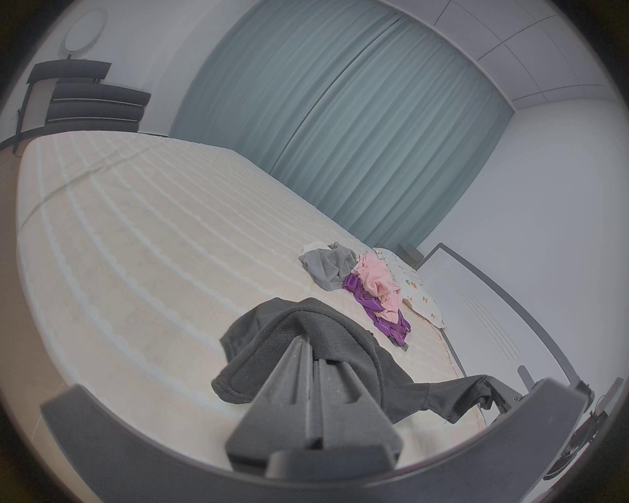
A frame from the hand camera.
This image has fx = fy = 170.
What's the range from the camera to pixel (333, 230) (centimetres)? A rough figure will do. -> 110
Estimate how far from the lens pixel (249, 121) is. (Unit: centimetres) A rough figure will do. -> 140
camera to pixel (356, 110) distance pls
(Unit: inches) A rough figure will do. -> 49
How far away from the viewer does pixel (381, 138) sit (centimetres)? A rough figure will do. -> 132
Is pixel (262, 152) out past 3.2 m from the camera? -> nope
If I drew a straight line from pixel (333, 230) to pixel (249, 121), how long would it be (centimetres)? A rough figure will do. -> 144
